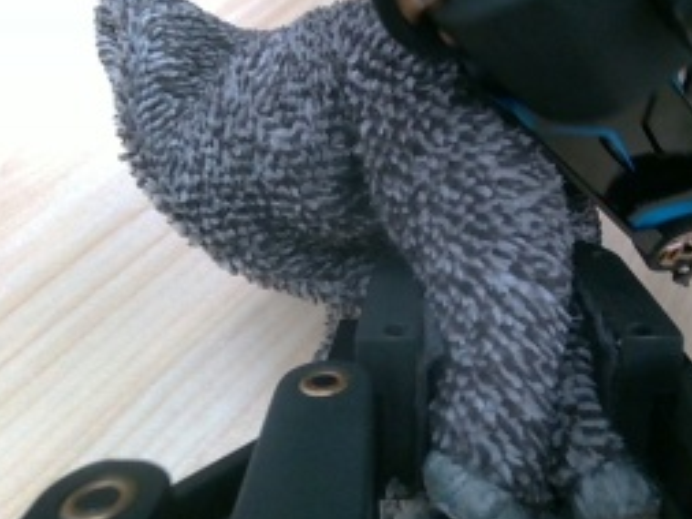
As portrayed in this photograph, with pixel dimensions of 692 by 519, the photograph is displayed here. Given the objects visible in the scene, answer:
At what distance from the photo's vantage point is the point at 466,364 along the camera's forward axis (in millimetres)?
76

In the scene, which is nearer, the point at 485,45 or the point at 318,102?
the point at 485,45

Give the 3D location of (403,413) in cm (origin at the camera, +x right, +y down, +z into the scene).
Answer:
(0.8, 2.0, 7.6)

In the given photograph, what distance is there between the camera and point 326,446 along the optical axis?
0.062 metres

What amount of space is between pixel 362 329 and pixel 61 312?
161 millimetres

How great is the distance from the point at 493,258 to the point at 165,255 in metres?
0.160

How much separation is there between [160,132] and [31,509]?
0.062 meters

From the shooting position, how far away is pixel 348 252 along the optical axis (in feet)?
0.350

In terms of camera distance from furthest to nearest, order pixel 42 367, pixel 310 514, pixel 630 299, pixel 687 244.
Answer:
pixel 42 367, pixel 687 244, pixel 630 299, pixel 310 514

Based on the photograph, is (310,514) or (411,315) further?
(411,315)

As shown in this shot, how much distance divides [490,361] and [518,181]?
2.5 cm

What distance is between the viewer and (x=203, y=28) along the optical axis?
10.7cm

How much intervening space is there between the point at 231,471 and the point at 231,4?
24.8 cm

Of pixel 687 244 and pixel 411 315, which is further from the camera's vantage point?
pixel 687 244

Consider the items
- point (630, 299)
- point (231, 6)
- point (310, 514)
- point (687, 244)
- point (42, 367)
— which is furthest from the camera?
point (231, 6)

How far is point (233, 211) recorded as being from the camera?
0.330 feet

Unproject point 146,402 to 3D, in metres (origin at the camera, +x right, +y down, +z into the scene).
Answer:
(-0.059, 0.044, 0.192)

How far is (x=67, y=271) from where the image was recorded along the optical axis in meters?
0.215

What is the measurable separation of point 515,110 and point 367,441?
0.046 meters

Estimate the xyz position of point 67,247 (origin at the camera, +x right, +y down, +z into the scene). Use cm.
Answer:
(-9.4, -0.4, 22.0)

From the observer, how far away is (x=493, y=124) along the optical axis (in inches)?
3.10

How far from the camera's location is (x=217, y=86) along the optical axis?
10.1 centimetres

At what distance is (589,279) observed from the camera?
83mm
